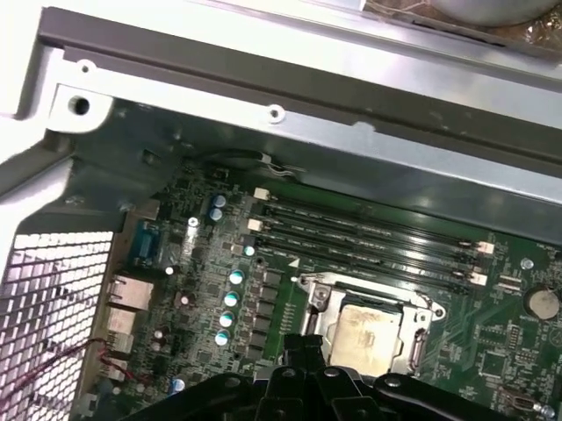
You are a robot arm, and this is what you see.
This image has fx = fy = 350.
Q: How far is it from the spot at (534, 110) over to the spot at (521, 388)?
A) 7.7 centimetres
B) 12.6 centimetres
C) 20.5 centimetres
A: C
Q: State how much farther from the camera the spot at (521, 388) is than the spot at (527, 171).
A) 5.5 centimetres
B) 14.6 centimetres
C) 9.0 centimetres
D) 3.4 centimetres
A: B
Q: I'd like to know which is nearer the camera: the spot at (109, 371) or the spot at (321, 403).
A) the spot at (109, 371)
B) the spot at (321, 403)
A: B
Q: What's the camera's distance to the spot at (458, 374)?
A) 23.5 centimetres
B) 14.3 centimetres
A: A
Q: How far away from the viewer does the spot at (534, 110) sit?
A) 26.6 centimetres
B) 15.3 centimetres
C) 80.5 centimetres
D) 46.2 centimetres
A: A
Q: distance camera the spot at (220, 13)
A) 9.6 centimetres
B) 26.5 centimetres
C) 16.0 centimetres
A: B
